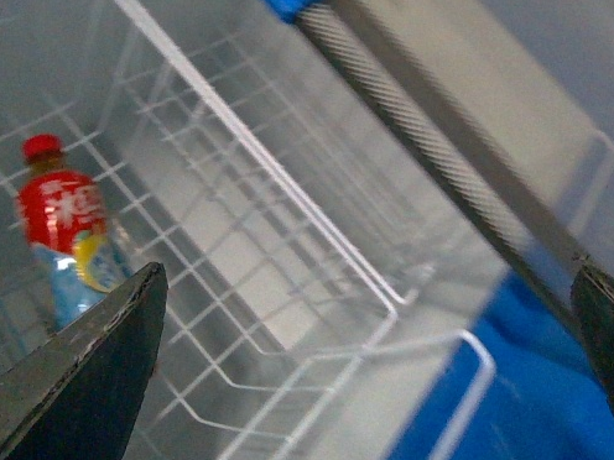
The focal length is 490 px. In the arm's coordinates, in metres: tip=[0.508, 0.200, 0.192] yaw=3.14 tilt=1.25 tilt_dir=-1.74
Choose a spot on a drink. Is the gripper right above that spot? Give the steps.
Drink: at (64, 241)
Going straight down, the gripper lands: below the image
Offset right in the image ~ -0.078 m
Offset up in the image ~ 0.143 m
Image right, in the arm's axes = (cos(yaw), sin(yaw)) = (cos(3.14), sin(3.14)) = (-1.000, 0.002)
Image up, in the arm's axes = (-sin(yaw), cos(yaw)) = (-0.002, -1.000)
Move = offset right * image right + offset up * image up = -0.078 * (-1.000, 0.002) + 0.143 * (-0.002, -1.000) = (0.078, -0.143) m
Target = tip + move = (0.508, 0.200) + (0.078, -0.143) = (0.586, 0.057) m
Distance to move = sqrt(0.078**2 + (-0.143)**2) = 0.163 m
Lined up (within 0.02 m)? 0.163 >= 0.02, so no
